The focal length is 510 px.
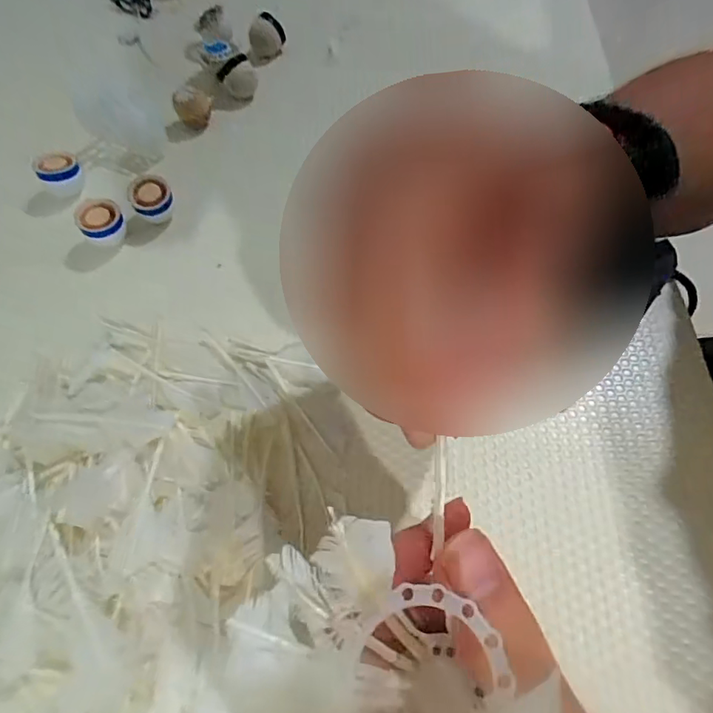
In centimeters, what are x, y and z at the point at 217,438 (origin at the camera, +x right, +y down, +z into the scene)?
(-7.1, 4.2, 26.5)

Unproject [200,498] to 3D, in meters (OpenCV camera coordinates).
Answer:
(-0.074, 0.068, 0.246)

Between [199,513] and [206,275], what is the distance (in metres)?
0.15

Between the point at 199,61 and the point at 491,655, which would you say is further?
the point at 199,61

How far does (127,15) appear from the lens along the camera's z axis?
453mm

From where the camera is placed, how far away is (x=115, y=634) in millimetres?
211

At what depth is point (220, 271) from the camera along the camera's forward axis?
32.2 centimetres

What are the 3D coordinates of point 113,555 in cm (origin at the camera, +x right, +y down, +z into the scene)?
(-10.8, 8.9, 22.9)

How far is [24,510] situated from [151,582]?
3.03 inches

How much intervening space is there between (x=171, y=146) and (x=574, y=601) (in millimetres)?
380

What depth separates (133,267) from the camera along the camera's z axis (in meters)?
0.33

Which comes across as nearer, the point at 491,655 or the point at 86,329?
the point at 491,655

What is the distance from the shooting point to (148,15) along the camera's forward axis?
45.6 centimetres

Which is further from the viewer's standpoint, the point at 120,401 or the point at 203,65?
the point at 203,65

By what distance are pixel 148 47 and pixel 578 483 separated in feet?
1.52

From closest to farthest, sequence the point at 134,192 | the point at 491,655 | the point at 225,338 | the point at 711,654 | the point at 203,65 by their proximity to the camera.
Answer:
the point at 491,655 < the point at 711,654 < the point at 225,338 < the point at 134,192 < the point at 203,65

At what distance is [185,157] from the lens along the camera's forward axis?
1.228ft

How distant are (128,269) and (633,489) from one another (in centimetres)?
31.1

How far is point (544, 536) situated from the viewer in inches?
9.45

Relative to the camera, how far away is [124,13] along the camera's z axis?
1.494 feet

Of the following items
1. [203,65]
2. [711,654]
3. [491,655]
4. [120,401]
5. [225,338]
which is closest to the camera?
[491,655]

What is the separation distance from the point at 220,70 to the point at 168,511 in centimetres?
32.8

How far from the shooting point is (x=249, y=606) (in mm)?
218
